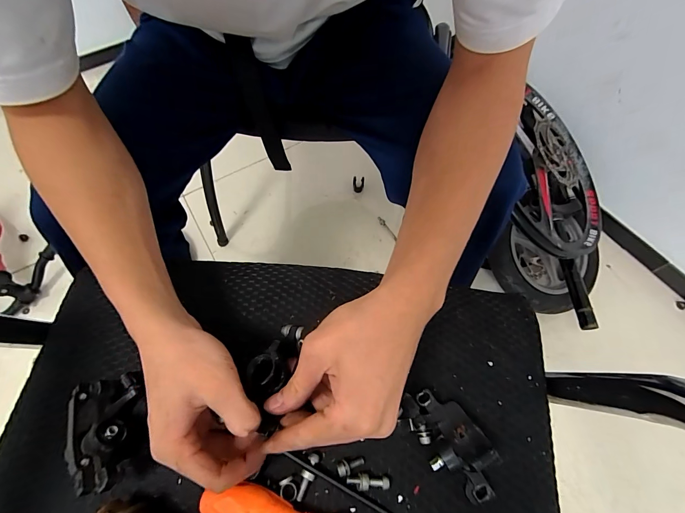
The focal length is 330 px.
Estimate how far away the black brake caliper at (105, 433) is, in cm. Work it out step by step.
Endpoints: (99, 379), (99, 494)
True size: about 9.2 cm
Size in pixels = 494 - 379 = 115 px
Depth = focal length * true size / size in pixels = 330 * 9.2 / 115 = 26.4 cm
